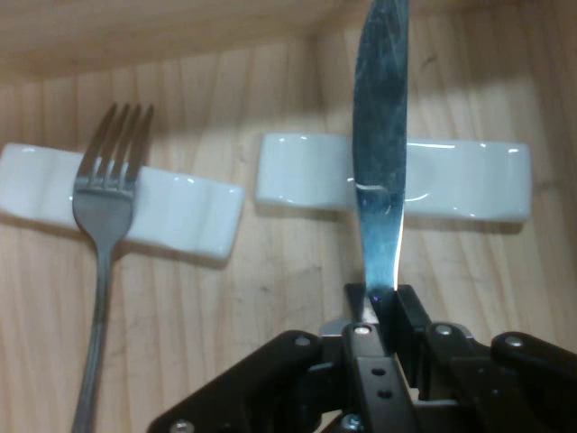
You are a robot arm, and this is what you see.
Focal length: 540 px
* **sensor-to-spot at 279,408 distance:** 123 mm
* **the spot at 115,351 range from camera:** 238 mm
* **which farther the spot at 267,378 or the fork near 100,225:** the fork near 100,225
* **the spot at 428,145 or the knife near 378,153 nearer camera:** the knife near 378,153
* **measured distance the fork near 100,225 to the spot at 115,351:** 55 mm
